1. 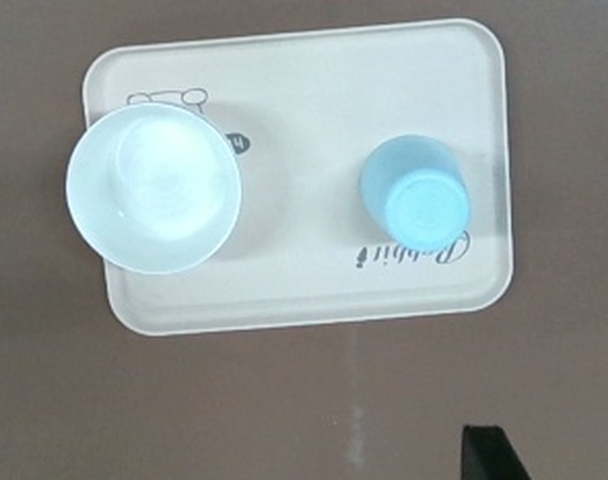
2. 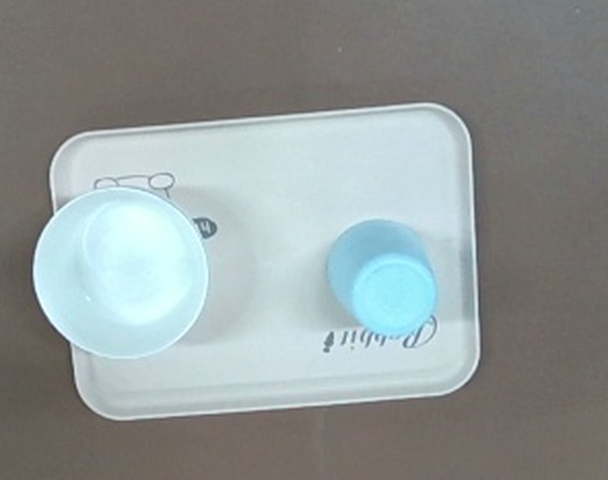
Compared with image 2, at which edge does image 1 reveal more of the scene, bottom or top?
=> Bottom
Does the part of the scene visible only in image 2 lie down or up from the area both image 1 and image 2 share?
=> Up
